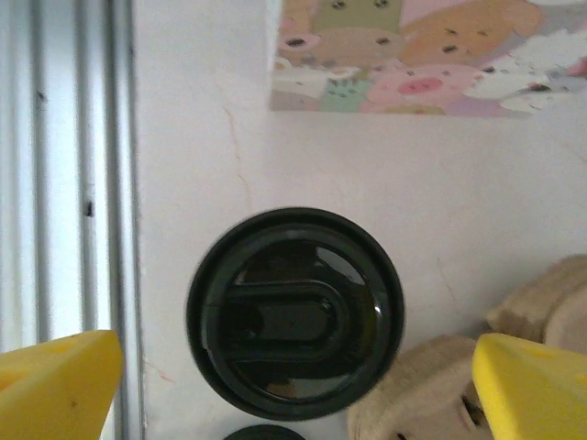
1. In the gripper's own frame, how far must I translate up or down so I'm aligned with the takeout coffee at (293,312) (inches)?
0.9 in down.
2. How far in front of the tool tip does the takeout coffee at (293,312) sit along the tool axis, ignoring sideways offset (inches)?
About 1.6 in.
